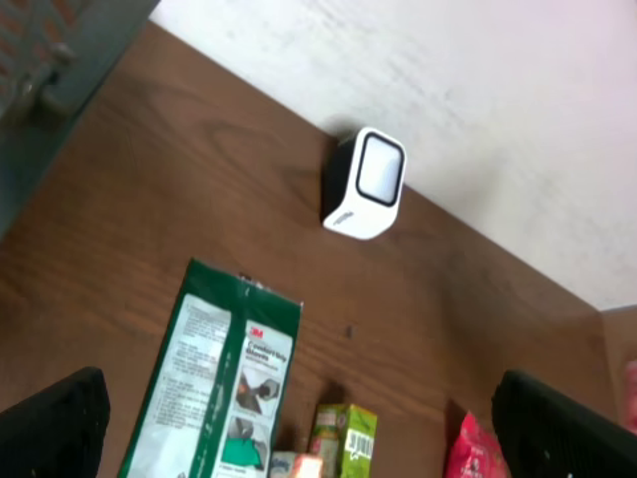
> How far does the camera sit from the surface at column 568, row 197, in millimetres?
Around 698 millimetres
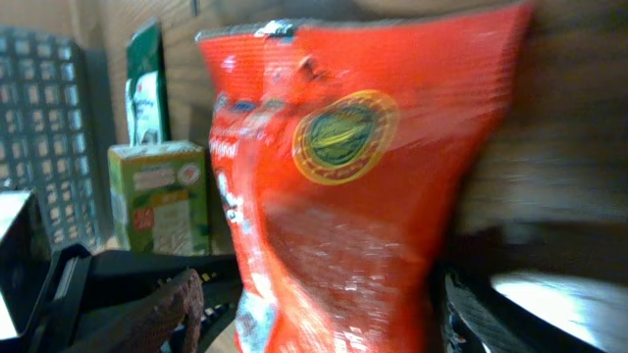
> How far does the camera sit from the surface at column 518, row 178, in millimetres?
Around 76 millimetres
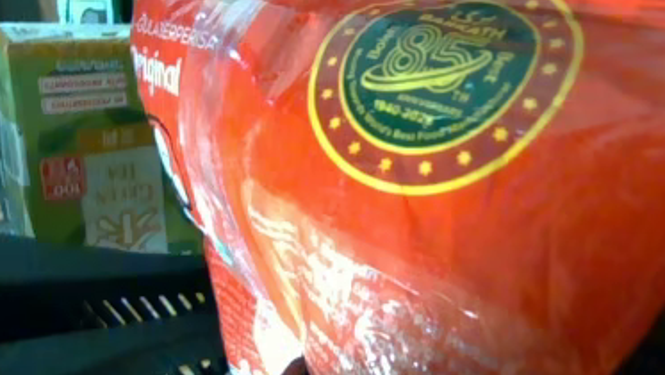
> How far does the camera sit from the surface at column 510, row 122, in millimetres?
Around 64 millimetres
